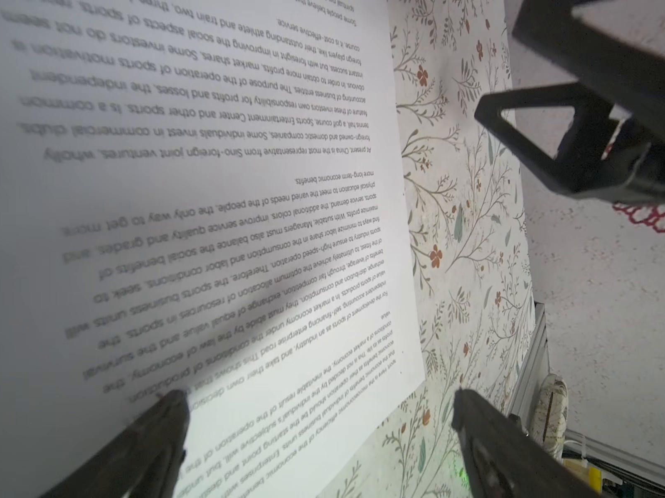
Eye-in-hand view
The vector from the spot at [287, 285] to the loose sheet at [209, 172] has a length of 5.4 centimeters.
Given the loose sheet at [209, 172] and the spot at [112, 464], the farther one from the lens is the loose sheet at [209, 172].
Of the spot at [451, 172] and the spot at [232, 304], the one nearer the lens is the spot at [232, 304].
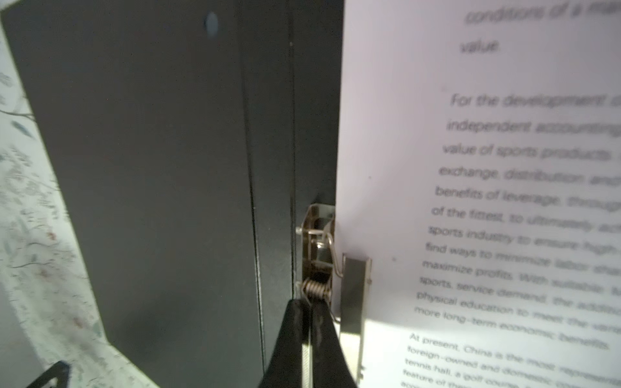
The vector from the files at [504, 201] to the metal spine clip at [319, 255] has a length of 7.6 centimeters.
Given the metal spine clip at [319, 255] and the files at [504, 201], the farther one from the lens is the metal spine clip.
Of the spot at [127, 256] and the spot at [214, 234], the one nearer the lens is the spot at [214, 234].
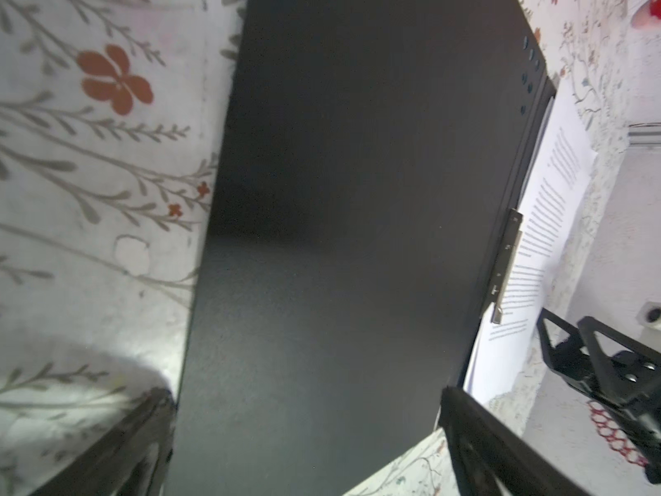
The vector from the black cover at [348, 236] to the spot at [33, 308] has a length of 10.4 centimeters.
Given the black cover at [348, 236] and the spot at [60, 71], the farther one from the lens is the black cover at [348, 236].
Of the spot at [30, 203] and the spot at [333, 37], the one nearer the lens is the spot at [30, 203].
